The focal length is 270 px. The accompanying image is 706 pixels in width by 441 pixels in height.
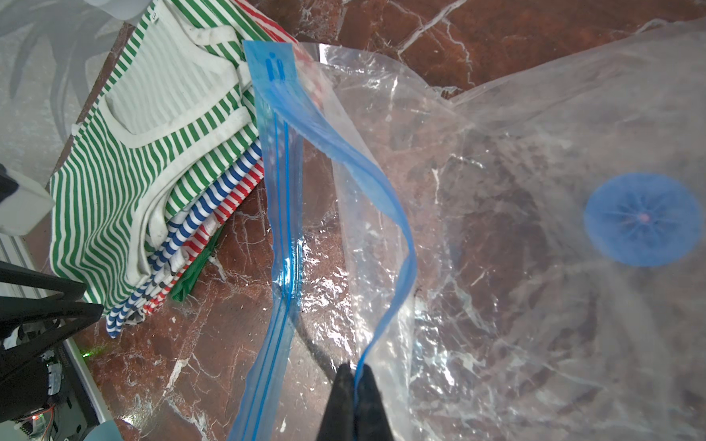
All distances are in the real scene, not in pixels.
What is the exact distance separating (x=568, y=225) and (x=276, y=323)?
245mm

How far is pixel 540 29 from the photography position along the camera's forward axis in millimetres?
201

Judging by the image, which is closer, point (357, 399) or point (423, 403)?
point (357, 399)

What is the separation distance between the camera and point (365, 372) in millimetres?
87

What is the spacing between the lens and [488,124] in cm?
20.5

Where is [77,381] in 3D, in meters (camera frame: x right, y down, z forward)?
(-0.351, 0.191, 0.339)

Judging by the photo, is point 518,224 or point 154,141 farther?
point 154,141

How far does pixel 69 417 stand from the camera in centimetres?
32.8

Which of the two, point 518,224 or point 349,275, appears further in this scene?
point 349,275

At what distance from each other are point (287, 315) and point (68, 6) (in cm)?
55.1

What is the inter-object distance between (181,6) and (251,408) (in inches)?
13.51

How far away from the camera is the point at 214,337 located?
0.280 metres

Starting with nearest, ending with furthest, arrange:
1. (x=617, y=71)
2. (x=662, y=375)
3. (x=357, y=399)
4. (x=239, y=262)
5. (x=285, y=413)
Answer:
(x=357, y=399) → (x=662, y=375) → (x=617, y=71) → (x=285, y=413) → (x=239, y=262)

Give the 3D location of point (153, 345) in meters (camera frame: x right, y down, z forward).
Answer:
(-0.233, 0.136, 0.310)

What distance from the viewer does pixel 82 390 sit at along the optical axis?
334mm

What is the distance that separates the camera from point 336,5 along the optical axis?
269 mm

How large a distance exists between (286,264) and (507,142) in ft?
0.685

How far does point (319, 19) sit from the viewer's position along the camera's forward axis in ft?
0.899

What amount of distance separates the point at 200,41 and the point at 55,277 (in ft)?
0.747

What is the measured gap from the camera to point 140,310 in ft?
0.916

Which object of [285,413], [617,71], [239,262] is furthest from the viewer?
[239,262]

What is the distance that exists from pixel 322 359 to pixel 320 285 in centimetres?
5.9

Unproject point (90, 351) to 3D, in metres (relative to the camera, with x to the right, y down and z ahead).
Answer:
(-0.345, 0.160, 0.349)
